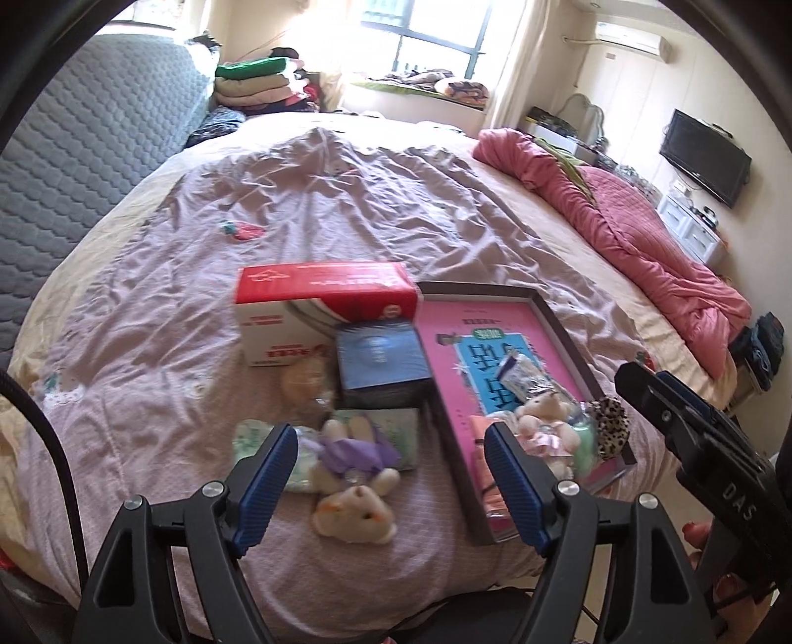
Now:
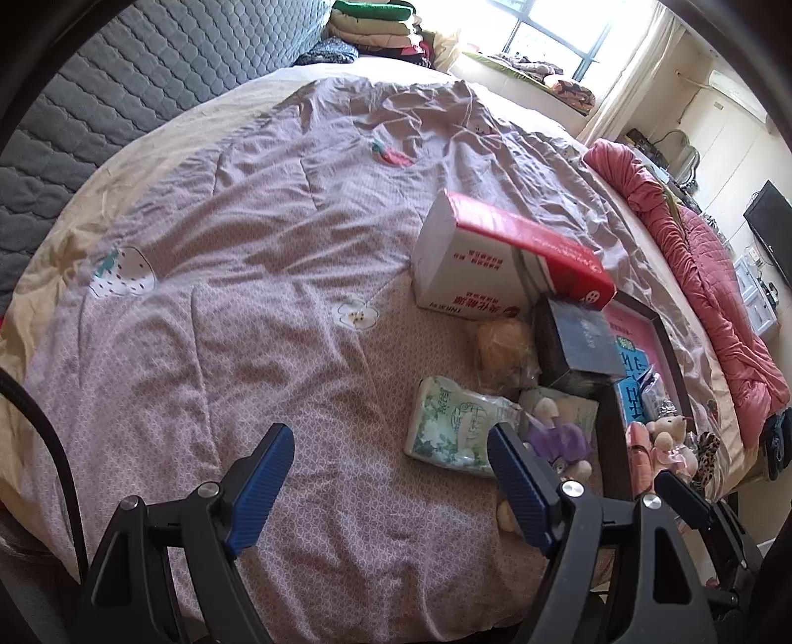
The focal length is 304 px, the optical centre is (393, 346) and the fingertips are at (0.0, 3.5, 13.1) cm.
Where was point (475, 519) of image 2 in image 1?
[295, 527]
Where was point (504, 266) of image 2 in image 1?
[285, 318]
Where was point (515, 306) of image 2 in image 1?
[320, 344]
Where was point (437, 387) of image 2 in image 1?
[247, 428]
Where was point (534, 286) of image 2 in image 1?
[323, 324]
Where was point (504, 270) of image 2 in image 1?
[288, 321]
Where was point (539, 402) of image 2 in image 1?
[325, 425]
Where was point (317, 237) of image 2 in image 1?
[175, 332]
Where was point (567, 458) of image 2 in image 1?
[361, 469]
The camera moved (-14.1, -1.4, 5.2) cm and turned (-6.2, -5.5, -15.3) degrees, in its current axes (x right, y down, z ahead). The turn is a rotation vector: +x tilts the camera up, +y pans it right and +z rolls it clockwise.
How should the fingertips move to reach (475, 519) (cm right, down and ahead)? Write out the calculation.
Same point in image 1: (295, 527)
Lens distortion: too large to triangulate
Depth by eye ≈ 16.8 cm
Right of the camera ≈ 5.3 cm
Down from the camera ≈ 11.2 cm
Offset = (right, down, depth) - fingertips = (5.3, 11.2, 16.8) - (0.0, 3.5, 13.1) = (5.3, 7.7, 3.7) cm
Between the fingers? no
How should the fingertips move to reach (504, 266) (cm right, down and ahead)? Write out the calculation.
Same point in image 1: (285, 318)
Lens distortion: too large to triangulate
Depth by eye ≈ 21.0 cm
Right of the camera ≈ 8.3 cm
Down from the camera ≈ -5.9 cm
Offset = (right, down, depth) - fingertips = (8.3, -5.9, 21.0) - (0.0, 3.5, 13.1) = (8.3, -9.4, 7.9) cm
Between the fingers? no
